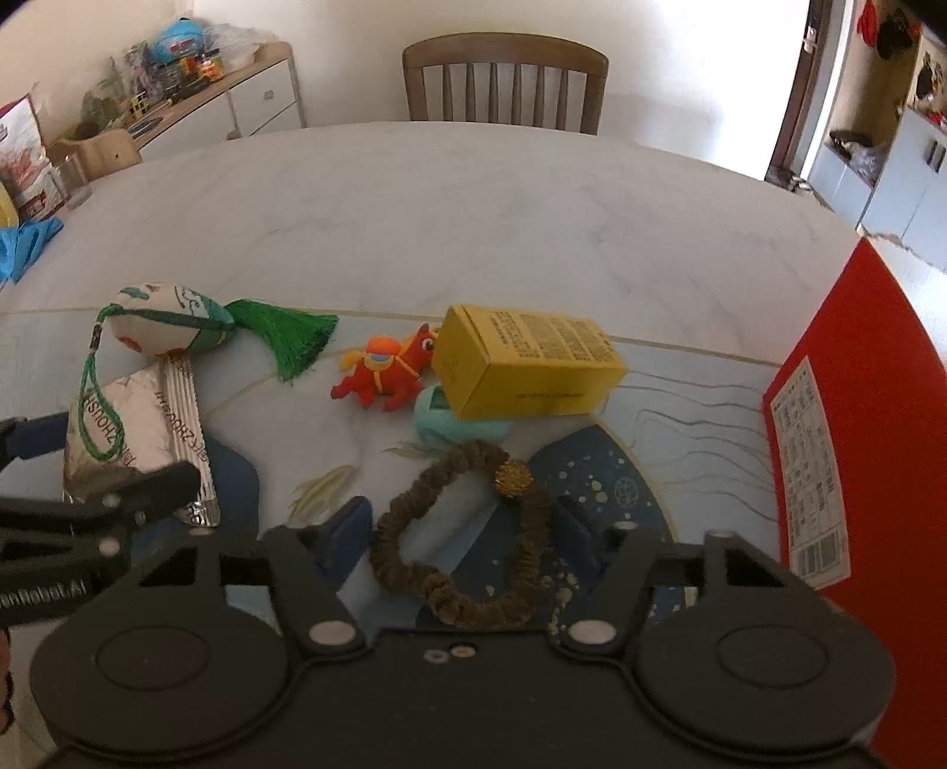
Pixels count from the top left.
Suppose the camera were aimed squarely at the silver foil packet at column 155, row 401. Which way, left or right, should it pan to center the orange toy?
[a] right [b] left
a

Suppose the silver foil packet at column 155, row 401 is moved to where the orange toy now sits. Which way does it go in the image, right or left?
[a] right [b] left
a

